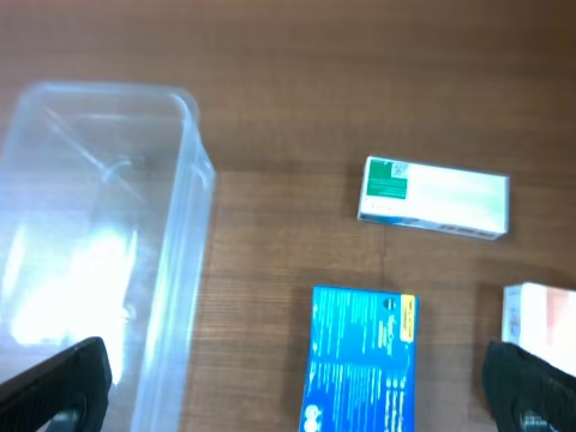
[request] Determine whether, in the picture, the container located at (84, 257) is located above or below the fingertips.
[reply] Above.
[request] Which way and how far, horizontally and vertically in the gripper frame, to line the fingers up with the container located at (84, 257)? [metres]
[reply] 0.201 m left and 0.108 m down.
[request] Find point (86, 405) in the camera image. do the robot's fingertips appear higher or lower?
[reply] Higher.
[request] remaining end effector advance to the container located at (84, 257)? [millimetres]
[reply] ~227 mm.
